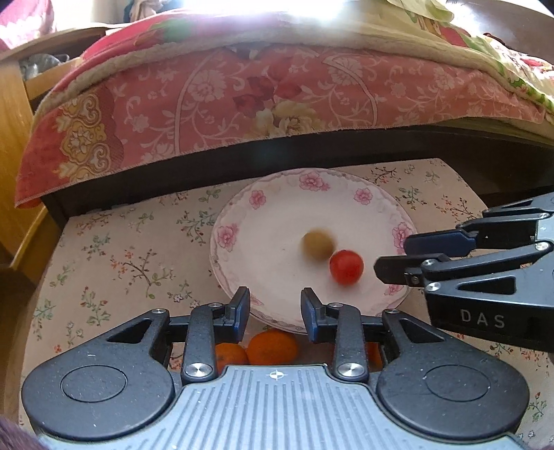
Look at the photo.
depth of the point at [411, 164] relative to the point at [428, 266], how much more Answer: Approx. 21.8 cm.
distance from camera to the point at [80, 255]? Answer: Approx. 24.6 cm.
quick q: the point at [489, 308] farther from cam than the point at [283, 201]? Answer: No.
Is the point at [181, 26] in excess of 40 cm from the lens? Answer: No.
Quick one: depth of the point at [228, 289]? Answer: Approx. 18.3 cm.
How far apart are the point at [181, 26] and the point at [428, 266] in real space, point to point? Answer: Approx. 31.4 cm.
